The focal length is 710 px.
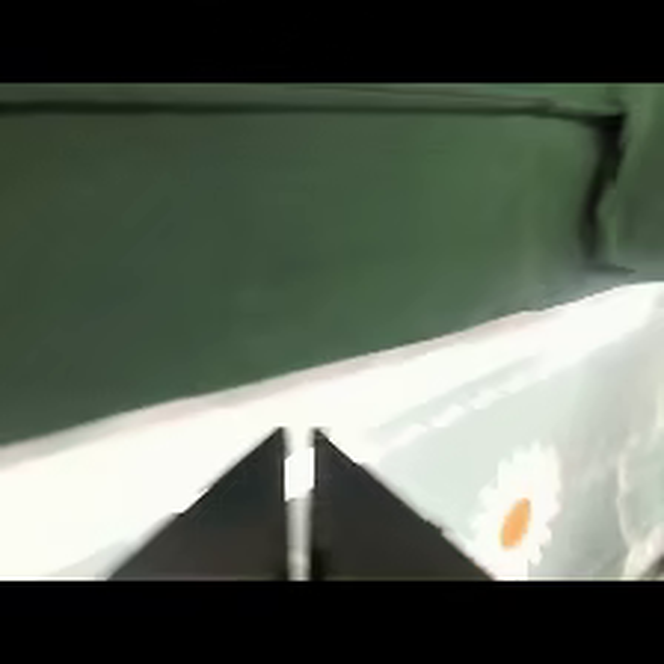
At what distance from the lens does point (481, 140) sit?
354 mm

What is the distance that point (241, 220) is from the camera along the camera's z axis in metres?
0.273

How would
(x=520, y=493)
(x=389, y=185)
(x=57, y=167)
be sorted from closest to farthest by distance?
1. (x=57, y=167)
2. (x=389, y=185)
3. (x=520, y=493)

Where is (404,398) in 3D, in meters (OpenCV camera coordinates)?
(0.050, 0.029, 0.376)

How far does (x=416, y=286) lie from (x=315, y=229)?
7.4 cm

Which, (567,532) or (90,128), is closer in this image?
(90,128)

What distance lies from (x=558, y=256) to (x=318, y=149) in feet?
0.653

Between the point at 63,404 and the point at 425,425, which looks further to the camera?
the point at 425,425

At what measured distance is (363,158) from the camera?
1.004 ft

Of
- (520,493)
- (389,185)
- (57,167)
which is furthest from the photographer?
(520,493)

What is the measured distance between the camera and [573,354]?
0.492 meters

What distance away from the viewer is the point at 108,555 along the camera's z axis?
0.274 meters

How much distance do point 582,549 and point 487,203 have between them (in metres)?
0.348

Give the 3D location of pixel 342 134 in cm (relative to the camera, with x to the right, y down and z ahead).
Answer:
(1.4, -8.7, 29.6)

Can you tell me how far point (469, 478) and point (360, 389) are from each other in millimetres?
131

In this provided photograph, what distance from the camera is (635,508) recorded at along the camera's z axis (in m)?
0.637

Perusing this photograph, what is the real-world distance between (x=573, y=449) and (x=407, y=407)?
0.211 m

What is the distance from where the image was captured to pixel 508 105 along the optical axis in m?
0.359

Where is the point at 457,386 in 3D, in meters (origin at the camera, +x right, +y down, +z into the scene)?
(0.085, 0.025, 0.407)

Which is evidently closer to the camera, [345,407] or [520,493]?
[345,407]

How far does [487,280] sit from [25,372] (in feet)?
0.810

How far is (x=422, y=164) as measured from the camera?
0.331 metres

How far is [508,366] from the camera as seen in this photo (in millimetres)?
438
